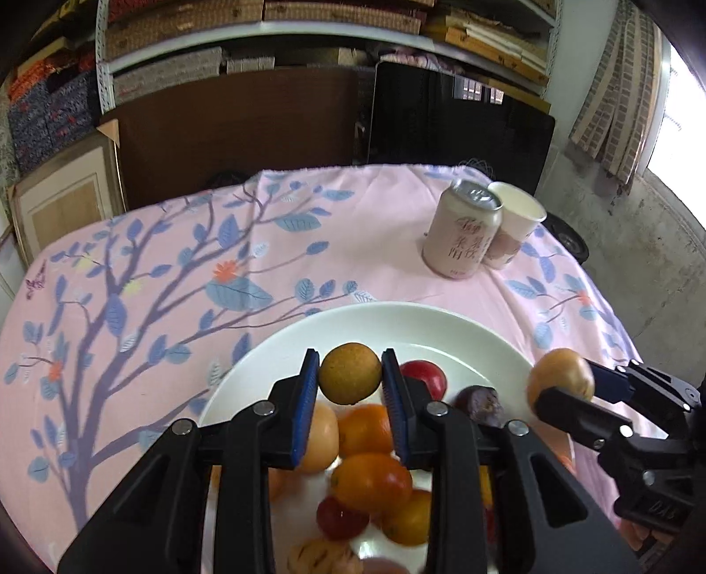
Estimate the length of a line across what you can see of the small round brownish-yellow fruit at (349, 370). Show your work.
Physical size ~ 2.8 cm
Edges: (349, 342), (349, 405)
Size in pixels = 405 - 342 = 63 px
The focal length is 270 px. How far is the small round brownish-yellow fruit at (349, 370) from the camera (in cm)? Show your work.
Distance = focal length * physical size / size in pixels = 270 * 2.8 / 63 = 12.0 cm
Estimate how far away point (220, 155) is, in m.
0.745
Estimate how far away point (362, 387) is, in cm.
10.9
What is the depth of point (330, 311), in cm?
18.6
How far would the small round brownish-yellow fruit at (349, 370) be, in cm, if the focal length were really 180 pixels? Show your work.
Distance = focal length * physical size / size in pixels = 180 * 2.8 / 63 = 8.0 cm
